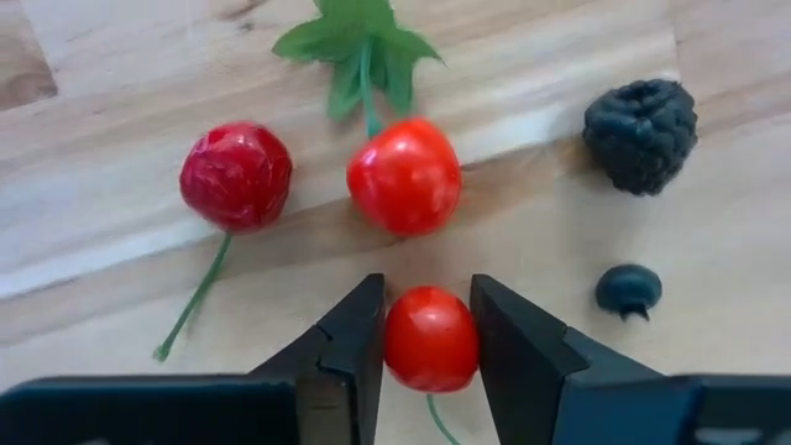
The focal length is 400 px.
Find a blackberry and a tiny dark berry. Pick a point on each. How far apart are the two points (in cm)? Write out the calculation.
Blackberry: pixel (638, 134), depth ~ 8.6 cm
Tiny dark berry: pixel (628, 288), depth ~ 10.3 cm
Difference in the image plane ~ 3.7 cm
Depth difference = 10.3 - 8.6 = 1.7 cm
Straight-line distance = sqrt(difference in the image plane**2 + depth difference**2) = sqrt(3.7**2 + 1.7**2) = 4.1 cm
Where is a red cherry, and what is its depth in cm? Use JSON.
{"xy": [430, 339], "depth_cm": 9.1}
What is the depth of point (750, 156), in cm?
10.9
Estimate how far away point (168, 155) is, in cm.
10.2
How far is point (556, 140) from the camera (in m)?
0.106
